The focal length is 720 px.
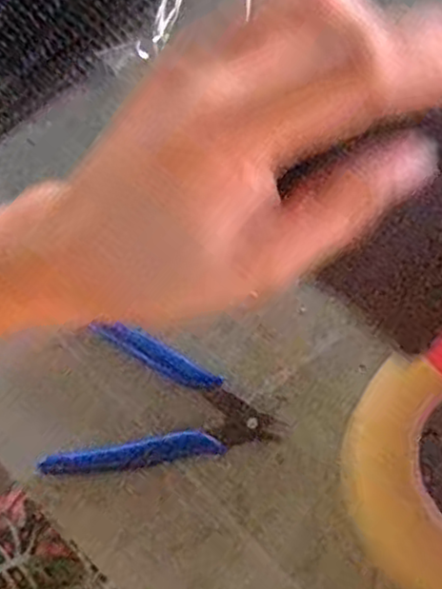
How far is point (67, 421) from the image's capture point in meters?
0.382

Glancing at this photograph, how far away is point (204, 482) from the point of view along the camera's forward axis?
14.27 inches

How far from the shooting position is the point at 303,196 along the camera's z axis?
0.648 feet

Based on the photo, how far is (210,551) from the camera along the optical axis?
0.355m

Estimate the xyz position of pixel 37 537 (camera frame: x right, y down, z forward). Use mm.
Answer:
(-126, 168, 502)

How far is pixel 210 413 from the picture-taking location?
37.6cm

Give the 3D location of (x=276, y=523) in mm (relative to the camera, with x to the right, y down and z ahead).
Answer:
(28, 114, 356)

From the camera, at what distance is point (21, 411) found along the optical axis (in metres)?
0.382

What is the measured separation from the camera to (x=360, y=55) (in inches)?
6.11

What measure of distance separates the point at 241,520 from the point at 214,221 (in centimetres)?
22.0

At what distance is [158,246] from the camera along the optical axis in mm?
193

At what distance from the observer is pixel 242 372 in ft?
1.262

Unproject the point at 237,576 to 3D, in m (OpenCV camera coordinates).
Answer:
(0.008, 0.137, 0.351)
